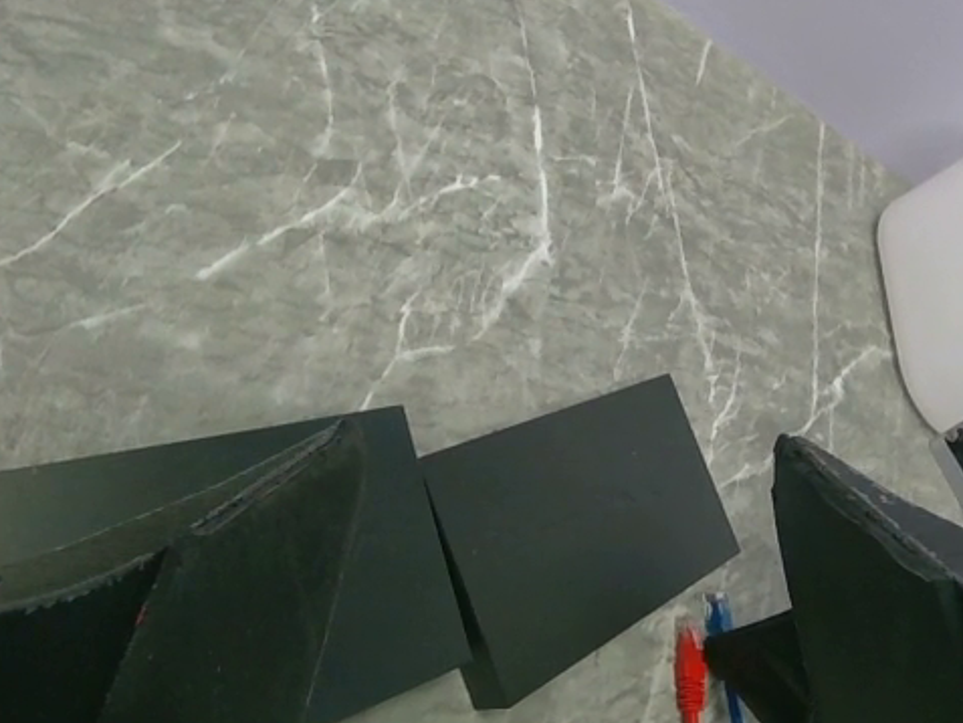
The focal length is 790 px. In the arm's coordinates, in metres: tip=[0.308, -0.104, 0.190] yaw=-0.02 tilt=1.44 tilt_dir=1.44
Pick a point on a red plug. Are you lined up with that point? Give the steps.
Red plug: at (691, 667)
Spot straight below the gripper: (240, 598)
Offset right in the image ≈ 0.212 m
Offset up in the image ≈ -0.001 m
Image right, in the arm's axes = (cos(yaw), sin(yaw)) = (cos(-0.02), sin(-0.02)) = (1.000, -0.020)
Image up, in the arm's axes = (-sin(yaw), cos(yaw)) = (0.020, 1.000)
Move = offset right · image right + offset up · image up = 0.212 · (1.000, -0.020) + (-0.001) · (0.020, 1.000) = (0.212, -0.005) m
Goal = tip + move = (0.308, -0.104) + (0.212, -0.005) = (0.520, -0.109) m
Length of the move = √(0.212² + (-0.005)²) = 0.212 m
Lined up (within 0.02 m)? 0.212 ≥ 0.02, so no
